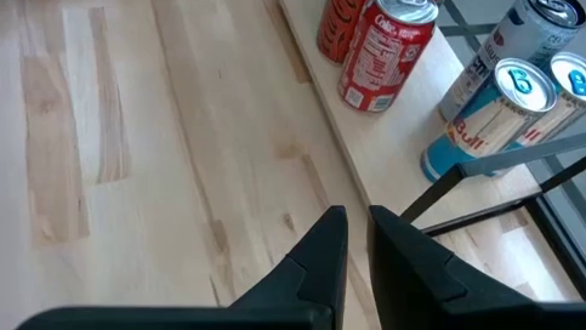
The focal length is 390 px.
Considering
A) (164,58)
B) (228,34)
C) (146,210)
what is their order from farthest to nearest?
1. (228,34)
2. (164,58)
3. (146,210)

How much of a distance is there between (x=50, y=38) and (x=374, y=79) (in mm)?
361

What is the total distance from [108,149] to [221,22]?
218 millimetres

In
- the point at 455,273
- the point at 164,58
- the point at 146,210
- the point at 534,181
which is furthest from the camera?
the point at 164,58

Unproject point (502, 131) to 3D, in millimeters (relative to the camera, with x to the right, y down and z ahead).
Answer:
(165, -26, 296)

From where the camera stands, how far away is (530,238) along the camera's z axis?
1.392 ft

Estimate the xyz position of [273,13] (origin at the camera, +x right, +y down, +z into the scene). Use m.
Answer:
(-0.025, -0.204, 0.532)

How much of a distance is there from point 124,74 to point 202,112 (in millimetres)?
96

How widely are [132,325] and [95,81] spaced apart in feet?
1.50

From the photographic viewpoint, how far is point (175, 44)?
48.0cm

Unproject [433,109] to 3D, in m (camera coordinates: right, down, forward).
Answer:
(0.160, -0.063, 0.436)

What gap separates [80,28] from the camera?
0.47m

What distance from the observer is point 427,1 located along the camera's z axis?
321mm

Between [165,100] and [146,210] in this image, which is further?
[165,100]

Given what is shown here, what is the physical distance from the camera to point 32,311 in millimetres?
325

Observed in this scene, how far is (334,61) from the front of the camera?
0.44m

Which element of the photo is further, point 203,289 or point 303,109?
point 303,109

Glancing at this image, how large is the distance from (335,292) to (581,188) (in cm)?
187.4

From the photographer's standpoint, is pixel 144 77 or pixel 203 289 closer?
pixel 203 289

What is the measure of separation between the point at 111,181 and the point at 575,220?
166.1 cm

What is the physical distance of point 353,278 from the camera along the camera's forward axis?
0.37 metres

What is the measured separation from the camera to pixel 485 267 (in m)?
0.40

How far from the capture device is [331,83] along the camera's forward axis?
1.405ft
